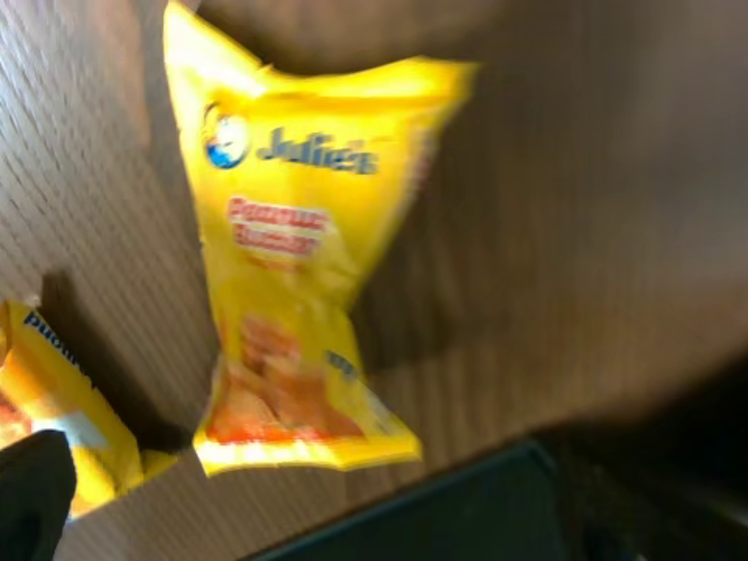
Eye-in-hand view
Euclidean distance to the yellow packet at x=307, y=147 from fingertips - 62 millimetres
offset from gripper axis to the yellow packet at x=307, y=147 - 1 millimetre to the right; 51 millimetres up
